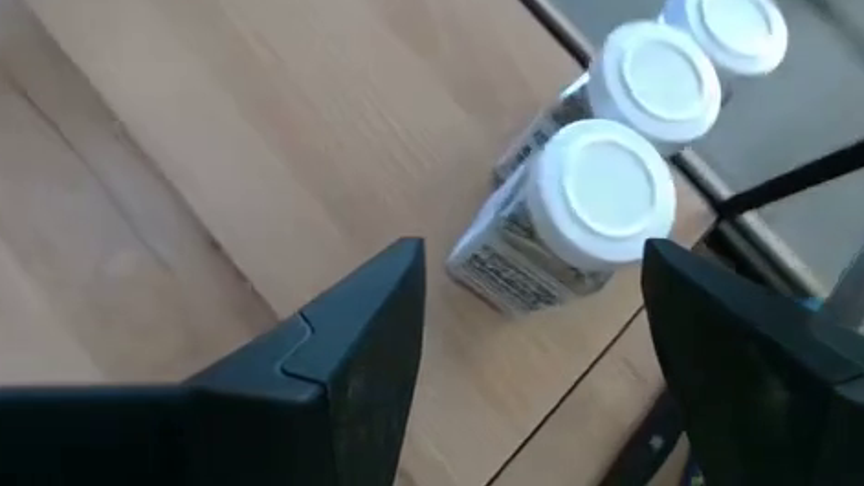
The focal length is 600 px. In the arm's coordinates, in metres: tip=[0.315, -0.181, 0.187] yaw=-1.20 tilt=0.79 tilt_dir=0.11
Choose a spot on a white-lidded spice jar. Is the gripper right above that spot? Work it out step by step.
White-lidded spice jar: pixel (564, 228)
Spot straight below the gripper: (412, 344)
Gap right in the image ≈ 0.027 m
Gap up in the image ≈ 0.023 m
Image right, in the arm's axes = (cos(yaw), sin(yaw)) = (cos(-1.20), sin(-1.20)) = (0.362, -0.932)
Image up, in the arm's axes = (-sin(yaw), cos(yaw)) = (0.932, 0.362)
Move = gap right × image right + gap up × image up = 0.027 × (0.362, -0.932) + 0.023 × (0.932, 0.362) = (0.031, -0.017) m
Goal = tip + move = (0.315, -0.181) + (0.031, -0.017) = (0.346, -0.198) m
Distance to move = √(0.031² + (-0.017)²) = 0.035 m
Lined up (within 0.02 m)? 0.035 ≥ 0.02, so no
